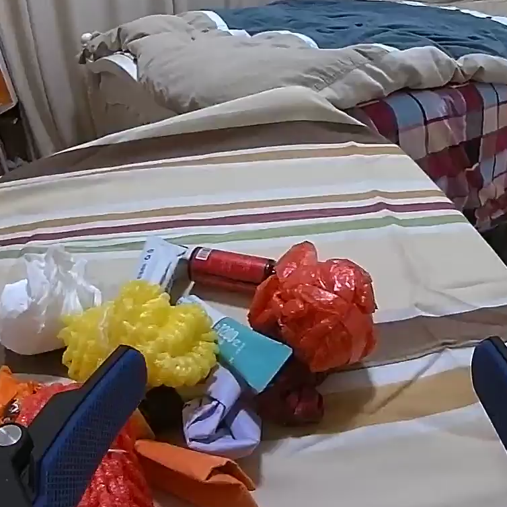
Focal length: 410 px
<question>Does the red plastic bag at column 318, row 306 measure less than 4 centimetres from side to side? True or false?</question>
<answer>False</answer>
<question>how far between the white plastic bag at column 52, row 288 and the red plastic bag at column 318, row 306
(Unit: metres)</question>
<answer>About 0.144 metres</answer>
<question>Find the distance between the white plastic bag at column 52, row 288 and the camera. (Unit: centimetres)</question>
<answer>About 19.4 centimetres</answer>
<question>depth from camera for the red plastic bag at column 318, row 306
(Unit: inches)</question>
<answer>About 6.9 inches</answer>
